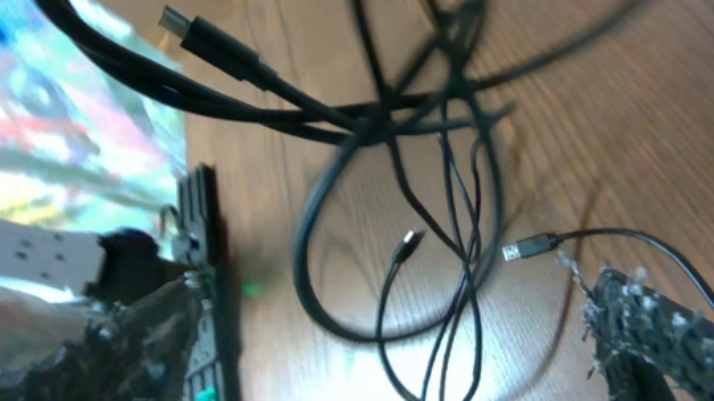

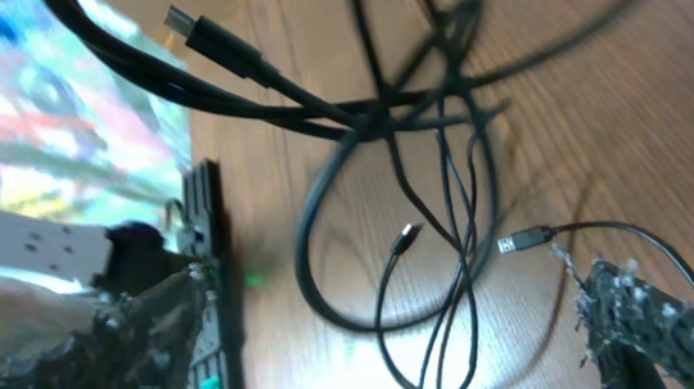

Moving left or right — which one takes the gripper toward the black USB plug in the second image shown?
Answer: right
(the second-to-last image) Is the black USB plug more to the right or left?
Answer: right
